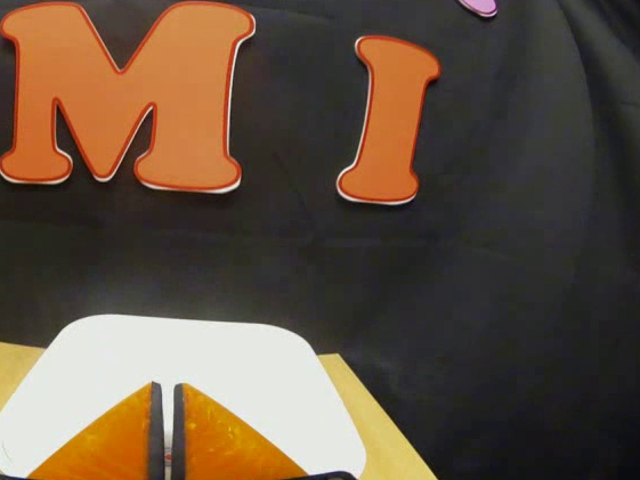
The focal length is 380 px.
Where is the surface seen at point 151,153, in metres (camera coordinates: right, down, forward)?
(-0.229, -0.140, 0.458)

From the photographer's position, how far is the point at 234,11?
1.356 ft

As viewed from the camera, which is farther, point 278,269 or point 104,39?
point 278,269

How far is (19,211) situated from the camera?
1.366 feet

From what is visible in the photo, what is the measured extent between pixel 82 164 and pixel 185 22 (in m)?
0.281

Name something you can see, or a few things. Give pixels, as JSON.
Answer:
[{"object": "white bin lid", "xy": [229, 357]}]

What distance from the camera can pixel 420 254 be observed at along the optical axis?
709mm

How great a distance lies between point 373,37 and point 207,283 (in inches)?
21.03

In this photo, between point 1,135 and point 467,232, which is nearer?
point 1,135

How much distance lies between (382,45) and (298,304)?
523mm

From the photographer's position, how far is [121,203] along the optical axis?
47.4 cm

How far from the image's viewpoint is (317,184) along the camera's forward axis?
572 millimetres

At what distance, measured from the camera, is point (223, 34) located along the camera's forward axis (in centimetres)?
42.2

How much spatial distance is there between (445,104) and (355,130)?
0.651ft

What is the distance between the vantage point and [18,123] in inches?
14.20

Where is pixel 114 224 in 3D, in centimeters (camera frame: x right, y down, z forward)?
(-30.4, -2.7, 48.4)

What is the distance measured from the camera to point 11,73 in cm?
32.7

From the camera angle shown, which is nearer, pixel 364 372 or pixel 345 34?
pixel 345 34
